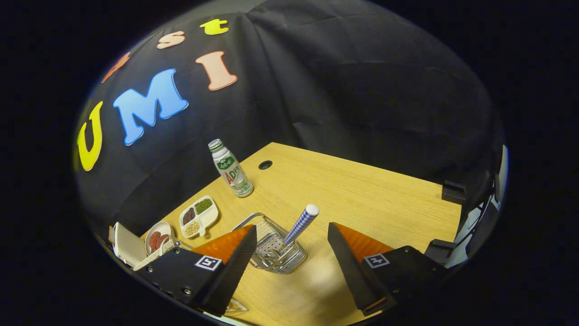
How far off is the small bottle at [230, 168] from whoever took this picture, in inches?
Roughly 14.3 inches.
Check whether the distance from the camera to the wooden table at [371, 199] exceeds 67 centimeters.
No.
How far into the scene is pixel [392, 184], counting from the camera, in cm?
Roughly 31.3 centimeters.
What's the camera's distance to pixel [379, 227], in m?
Roughly 0.238 meters.
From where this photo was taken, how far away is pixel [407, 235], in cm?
Roughly 19.3 centimeters.
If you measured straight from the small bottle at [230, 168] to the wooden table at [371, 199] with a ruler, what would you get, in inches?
Roughly 14.2 inches.
